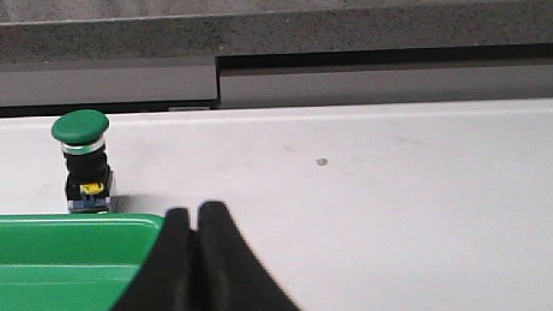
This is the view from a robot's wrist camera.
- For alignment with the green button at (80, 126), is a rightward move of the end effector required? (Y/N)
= N
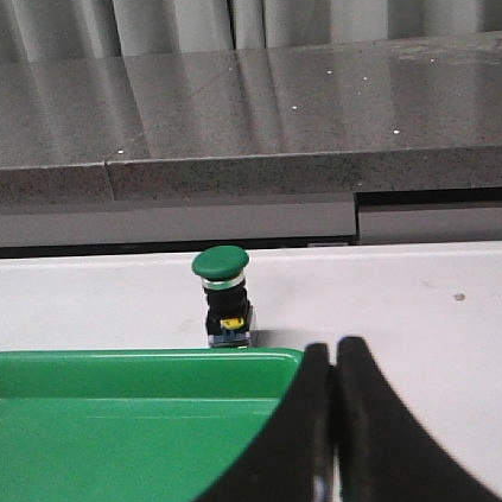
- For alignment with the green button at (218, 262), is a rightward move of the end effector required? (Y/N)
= N
